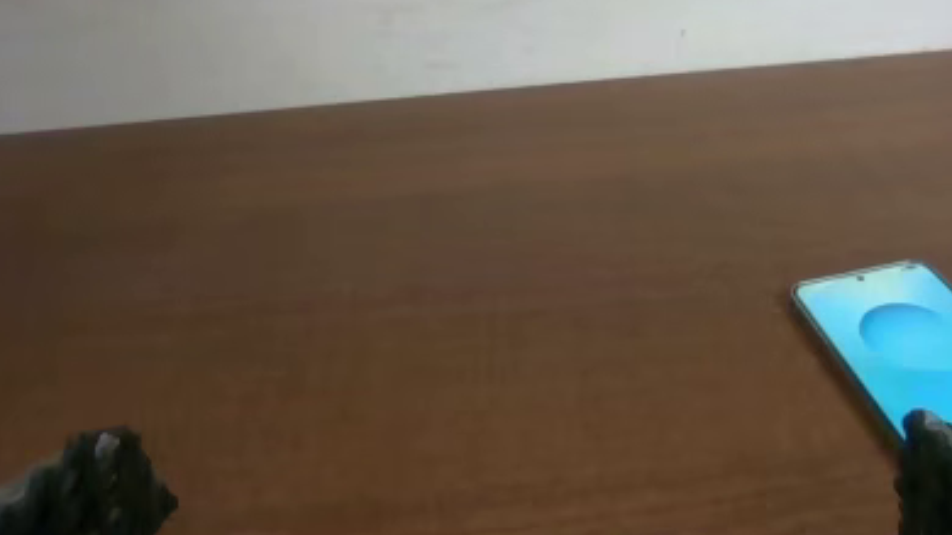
* **left or right the phone at pixel (x=919, y=348):** right
